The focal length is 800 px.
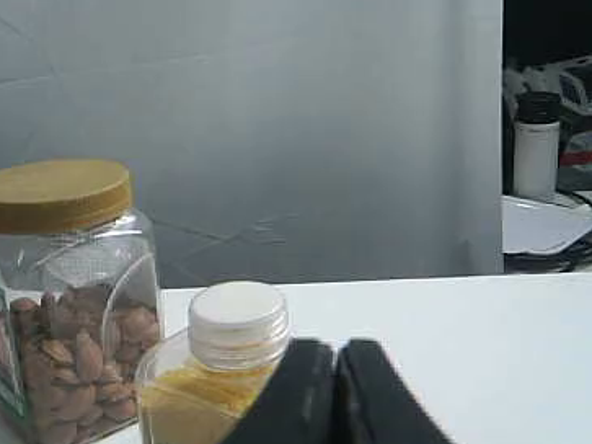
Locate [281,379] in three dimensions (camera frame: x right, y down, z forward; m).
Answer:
(-0.002, 0.020, 0.102)

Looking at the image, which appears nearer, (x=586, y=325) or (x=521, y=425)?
(x=521, y=425)

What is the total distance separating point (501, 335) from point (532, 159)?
0.926 m

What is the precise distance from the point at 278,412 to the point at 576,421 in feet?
1.546

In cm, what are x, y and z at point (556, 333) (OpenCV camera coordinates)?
(20.4, 8.7, 62.5)

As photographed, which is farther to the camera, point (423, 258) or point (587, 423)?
point (423, 258)

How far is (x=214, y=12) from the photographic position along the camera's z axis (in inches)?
35.52

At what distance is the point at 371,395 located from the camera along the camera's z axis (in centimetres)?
9.6

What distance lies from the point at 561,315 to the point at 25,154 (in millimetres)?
617

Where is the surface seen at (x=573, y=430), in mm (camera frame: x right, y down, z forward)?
(175, 131, 504)

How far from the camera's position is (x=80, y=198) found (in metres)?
0.485

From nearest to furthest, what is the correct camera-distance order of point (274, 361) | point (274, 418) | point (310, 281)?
point (274, 418) < point (274, 361) < point (310, 281)

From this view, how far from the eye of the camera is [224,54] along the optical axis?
917mm

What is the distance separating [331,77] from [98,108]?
269mm

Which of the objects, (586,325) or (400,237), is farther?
(400,237)

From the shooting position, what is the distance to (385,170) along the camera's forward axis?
3.198 feet

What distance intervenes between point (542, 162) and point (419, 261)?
22.87 inches

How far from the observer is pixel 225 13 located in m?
0.904

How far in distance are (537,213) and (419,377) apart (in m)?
0.906

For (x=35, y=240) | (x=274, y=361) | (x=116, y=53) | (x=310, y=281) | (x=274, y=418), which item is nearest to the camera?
(x=274, y=418)

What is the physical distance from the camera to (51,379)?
0.497 meters

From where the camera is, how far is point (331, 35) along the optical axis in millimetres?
922

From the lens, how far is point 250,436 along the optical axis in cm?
8.7
